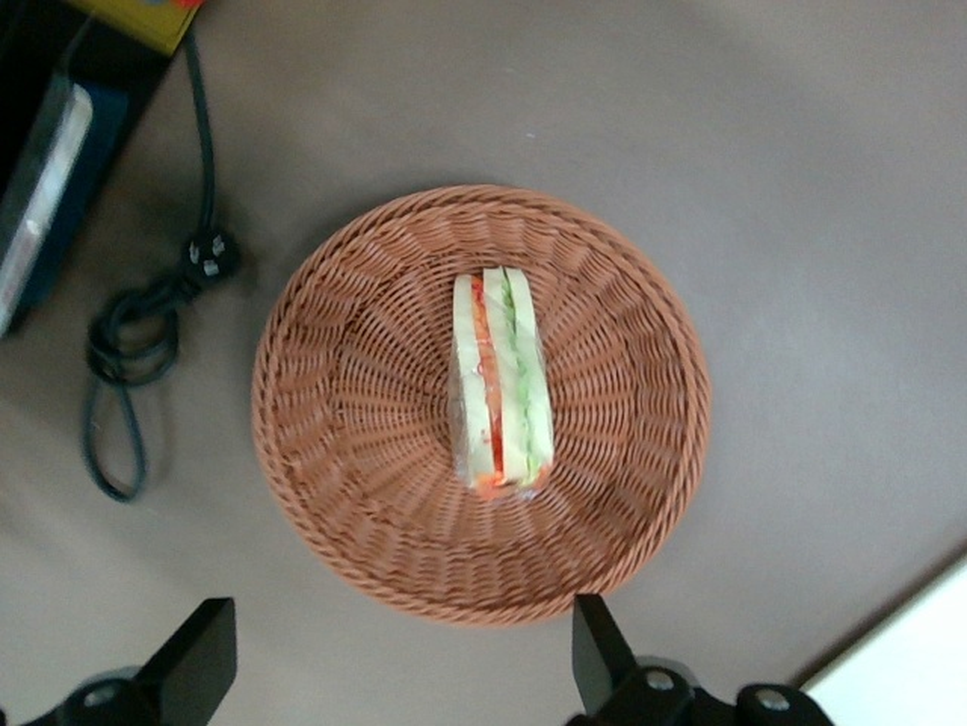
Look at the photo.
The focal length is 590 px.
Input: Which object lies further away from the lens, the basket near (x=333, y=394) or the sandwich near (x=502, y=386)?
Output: the basket
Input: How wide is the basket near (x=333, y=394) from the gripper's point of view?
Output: 289 millimeters
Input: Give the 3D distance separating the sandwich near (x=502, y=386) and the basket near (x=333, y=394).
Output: 148 millimeters
